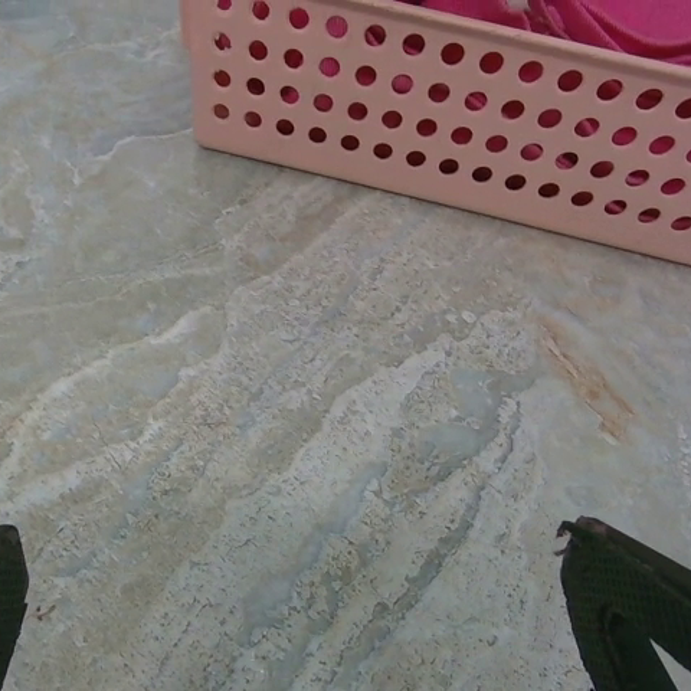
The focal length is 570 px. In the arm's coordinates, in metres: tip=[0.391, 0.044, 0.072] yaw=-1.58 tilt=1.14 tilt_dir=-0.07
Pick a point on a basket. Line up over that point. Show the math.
Basket: pixel (544, 133)
Going straight down, the gripper lands at: (262, 640)
Error right in the image ≈ 0.110 m
Error up in the image ≈ 0.184 m
Image right, in the arm's axes = (cos(yaw), sin(yaw)) = (cos(-1.58), sin(-1.58)) = (-0.009, -1.000)
Image up, in the arm's axes = (-sin(yaw), cos(yaw)) = (1.000, -0.009)
Move = error right · image right + error up · image up = 0.110 · (-0.009, -1.000) + 0.184 · (1.000, -0.009) = (0.183, -0.112) m
Target = tip + move = (0.391, 0.044) + (0.183, -0.112) = (0.574, -0.068) m
Length of the move = √(0.183² + (-0.112)²) = 0.215 m
Lined up to begin with (within 0.02 m)? 0.215 ≥ 0.02, so no
